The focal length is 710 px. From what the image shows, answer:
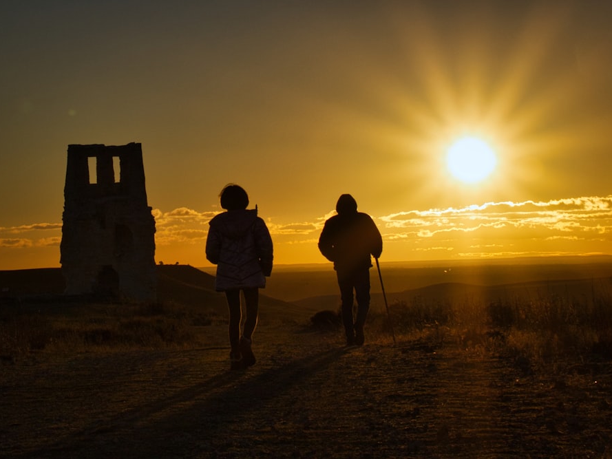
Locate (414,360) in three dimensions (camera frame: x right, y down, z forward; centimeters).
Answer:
(132, 160, 869)

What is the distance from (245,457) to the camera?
15.8ft

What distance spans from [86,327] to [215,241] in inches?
375

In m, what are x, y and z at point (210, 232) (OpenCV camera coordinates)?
(-1.19, 0.04, 8.95)

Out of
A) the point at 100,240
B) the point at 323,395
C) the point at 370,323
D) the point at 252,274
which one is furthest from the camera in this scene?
the point at 100,240

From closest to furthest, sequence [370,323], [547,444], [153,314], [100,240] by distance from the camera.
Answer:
1. [547,444]
2. [370,323]
3. [153,314]
4. [100,240]

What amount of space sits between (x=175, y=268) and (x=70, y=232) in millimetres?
30888

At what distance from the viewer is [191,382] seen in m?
7.93

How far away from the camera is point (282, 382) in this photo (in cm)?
767

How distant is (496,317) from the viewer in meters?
12.7

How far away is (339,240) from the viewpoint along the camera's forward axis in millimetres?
11203

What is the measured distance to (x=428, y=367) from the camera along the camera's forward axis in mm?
8101

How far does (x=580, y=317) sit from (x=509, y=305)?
2683 mm

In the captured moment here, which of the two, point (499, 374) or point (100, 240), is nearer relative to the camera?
point (499, 374)

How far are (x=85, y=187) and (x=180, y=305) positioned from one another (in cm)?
745

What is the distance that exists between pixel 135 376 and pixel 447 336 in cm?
478

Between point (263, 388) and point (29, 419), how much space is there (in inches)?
88.9

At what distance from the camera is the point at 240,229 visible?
28.8 feet

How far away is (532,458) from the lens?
4603mm

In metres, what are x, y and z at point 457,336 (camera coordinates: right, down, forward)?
(2.21, 1.56, 10.36)

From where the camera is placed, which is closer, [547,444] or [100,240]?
[547,444]

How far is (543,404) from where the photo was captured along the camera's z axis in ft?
19.4

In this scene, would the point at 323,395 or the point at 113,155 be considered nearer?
the point at 323,395
